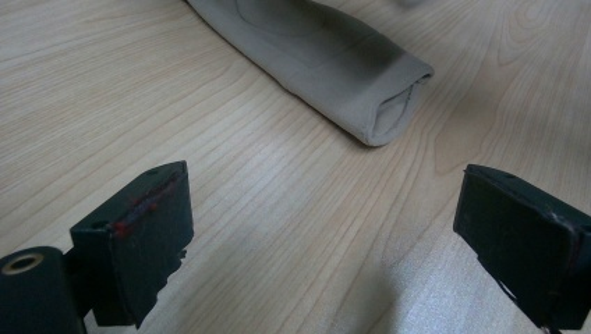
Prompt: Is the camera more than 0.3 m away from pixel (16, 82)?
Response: nope

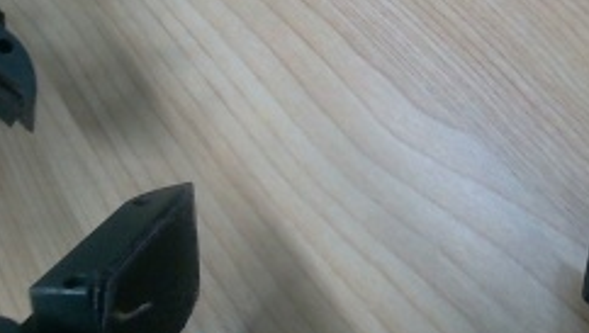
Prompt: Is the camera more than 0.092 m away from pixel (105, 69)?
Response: yep

